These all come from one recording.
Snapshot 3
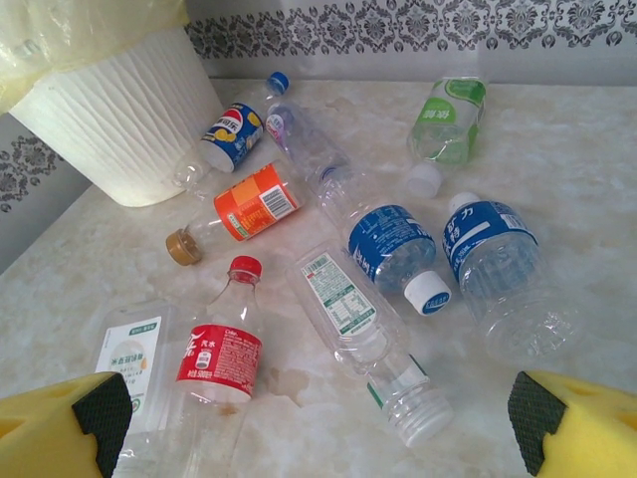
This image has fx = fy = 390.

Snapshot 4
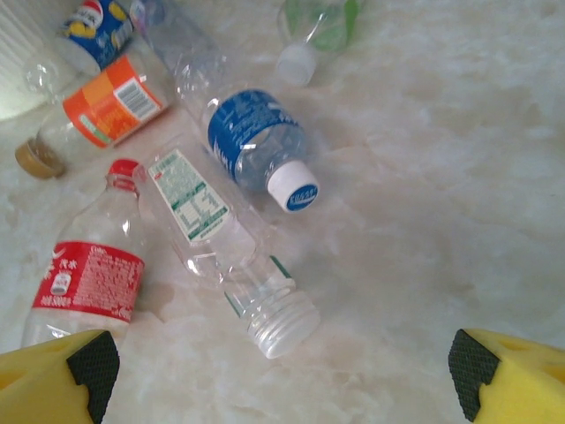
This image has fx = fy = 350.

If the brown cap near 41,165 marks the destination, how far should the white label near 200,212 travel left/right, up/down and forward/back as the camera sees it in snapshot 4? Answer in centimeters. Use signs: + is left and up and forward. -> (18.5, 4.7, 11.9)
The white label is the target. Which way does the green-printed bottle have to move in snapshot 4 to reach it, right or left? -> left
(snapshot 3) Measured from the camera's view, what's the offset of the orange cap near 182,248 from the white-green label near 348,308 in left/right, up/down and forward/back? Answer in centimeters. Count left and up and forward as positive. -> (17.1, 4.2, 13.8)
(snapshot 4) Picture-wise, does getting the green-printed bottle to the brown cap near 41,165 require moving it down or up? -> down
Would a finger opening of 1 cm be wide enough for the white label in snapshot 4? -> no
